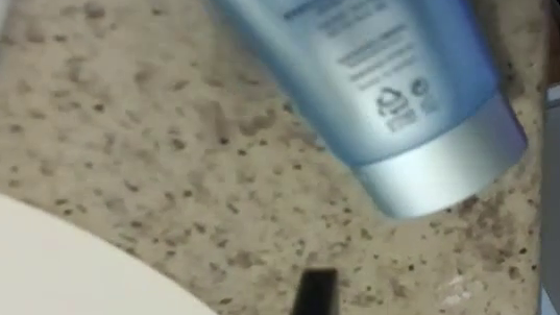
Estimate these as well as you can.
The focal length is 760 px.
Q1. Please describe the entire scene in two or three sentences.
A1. A translucent blue tube with a silver cap is seen over a beige surface speckled with brown. A smooth white object with a curved edge fills the lower left corner, and a dark, blurred shape protrudes from the bottom edge. The tube bears small printed text and symbols, including a recycling mark.

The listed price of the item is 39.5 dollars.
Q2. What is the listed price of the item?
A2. The listed price of the item is 39.5 dollars.

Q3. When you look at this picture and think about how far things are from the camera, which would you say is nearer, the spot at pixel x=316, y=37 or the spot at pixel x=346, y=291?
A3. The spot at pixel x=316, y=37.

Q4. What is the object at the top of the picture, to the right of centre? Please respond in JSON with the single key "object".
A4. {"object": "blue squeeze tube with a silver cap"}

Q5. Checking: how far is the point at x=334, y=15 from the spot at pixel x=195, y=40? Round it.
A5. 0.04 m.

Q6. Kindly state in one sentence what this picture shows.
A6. The picture shows a close view of a blue tube with a silver cap on a speckled beige countertop, beside part of a white object with a curved edge.

